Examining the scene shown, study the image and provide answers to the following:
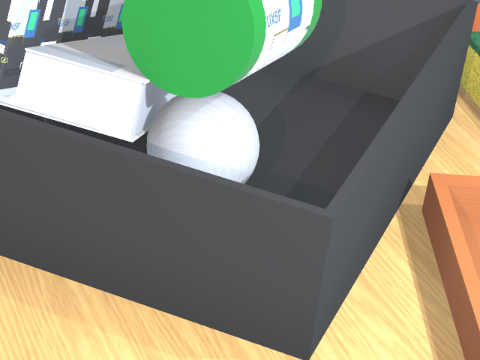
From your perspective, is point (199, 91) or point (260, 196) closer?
point (260, 196)

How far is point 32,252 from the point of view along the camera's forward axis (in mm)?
583

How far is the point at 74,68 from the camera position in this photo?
1.985 feet

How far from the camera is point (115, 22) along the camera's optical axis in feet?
2.276

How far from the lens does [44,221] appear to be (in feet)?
1.876

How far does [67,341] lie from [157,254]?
54 millimetres

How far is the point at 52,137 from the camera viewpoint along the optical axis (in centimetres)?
54.8

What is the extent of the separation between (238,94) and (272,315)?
0.231 m

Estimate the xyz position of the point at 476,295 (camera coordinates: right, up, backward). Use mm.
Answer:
(106, -52, -565)

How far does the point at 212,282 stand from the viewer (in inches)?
21.67

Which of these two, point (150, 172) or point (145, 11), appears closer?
point (150, 172)

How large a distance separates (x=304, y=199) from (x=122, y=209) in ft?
0.446

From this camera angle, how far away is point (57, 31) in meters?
0.631

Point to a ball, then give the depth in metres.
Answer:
(206, 136), 0.609 metres

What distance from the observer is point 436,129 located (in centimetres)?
71.1

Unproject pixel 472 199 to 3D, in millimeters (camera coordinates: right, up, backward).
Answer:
(120, -10, -655)

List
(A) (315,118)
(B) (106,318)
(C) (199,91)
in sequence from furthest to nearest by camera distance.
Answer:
1. (A) (315,118)
2. (C) (199,91)
3. (B) (106,318)

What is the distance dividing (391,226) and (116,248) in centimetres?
15.9
